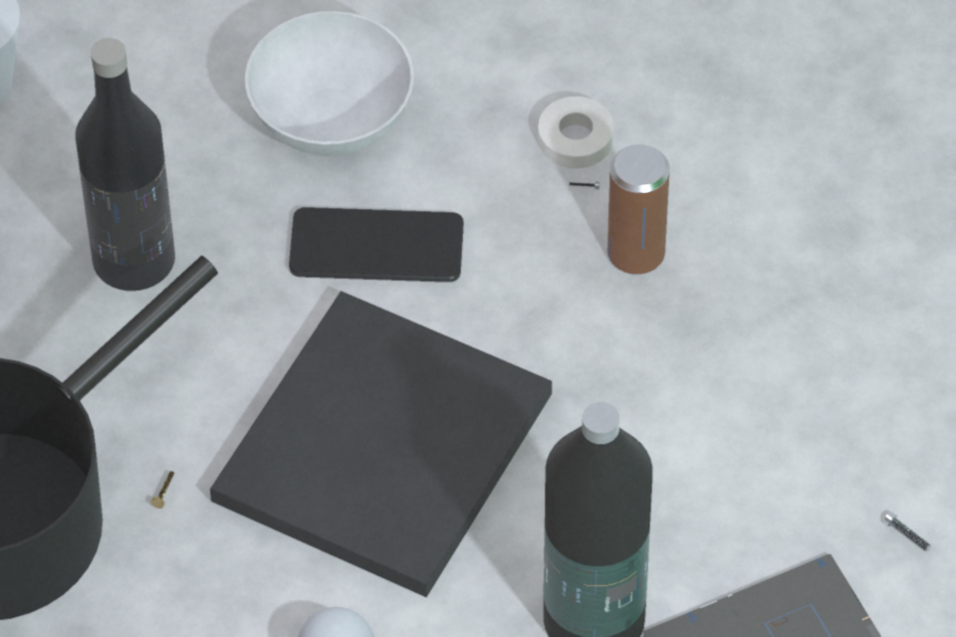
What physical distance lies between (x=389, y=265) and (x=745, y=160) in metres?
0.350

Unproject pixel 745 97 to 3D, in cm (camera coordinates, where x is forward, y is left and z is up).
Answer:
(396.7, -25.0, 20.7)

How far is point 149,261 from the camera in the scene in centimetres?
381.5

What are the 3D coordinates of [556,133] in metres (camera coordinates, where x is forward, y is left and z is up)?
(3.920, -0.072, 0.171)

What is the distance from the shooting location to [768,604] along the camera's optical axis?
364.0 cm

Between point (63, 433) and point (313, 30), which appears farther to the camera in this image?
point (313, 30)

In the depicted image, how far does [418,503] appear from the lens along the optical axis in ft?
12.094

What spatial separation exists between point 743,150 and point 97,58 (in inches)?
25.83

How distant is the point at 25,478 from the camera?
3.725 meters

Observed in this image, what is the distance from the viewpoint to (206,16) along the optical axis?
4.026m

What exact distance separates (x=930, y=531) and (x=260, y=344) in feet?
2.043

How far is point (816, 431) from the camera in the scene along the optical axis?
12.313ft

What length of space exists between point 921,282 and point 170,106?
2.359 ft

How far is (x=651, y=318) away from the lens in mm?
3823

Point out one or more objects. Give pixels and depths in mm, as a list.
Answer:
- bolt (158, 499): 3702 mm
- bottle (597, 530): 3446 mm

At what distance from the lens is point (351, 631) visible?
3.565 metres
